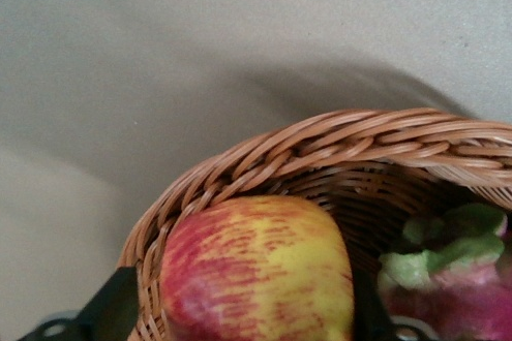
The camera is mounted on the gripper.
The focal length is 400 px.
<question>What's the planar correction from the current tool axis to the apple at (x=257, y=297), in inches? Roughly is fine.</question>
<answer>right: 0, up: 1</answer>
